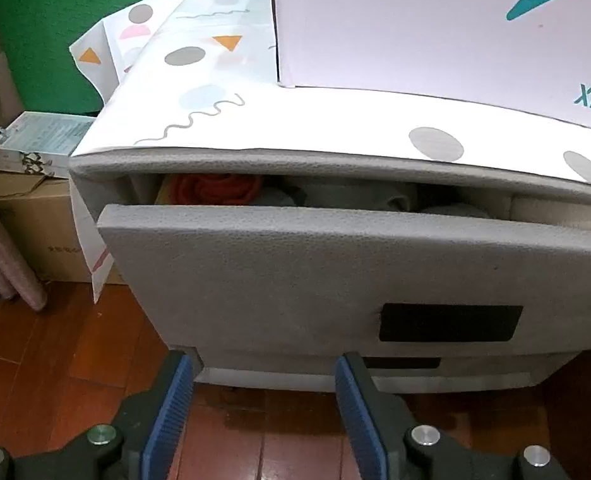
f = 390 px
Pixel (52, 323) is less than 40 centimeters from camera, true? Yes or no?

No

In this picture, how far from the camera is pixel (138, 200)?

~25.8 centimeters

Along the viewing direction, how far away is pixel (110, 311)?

~63.1 centimeters

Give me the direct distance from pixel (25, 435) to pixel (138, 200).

~53.3 centimeters

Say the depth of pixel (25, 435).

~47.1 centimeters

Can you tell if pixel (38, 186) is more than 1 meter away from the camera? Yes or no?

No

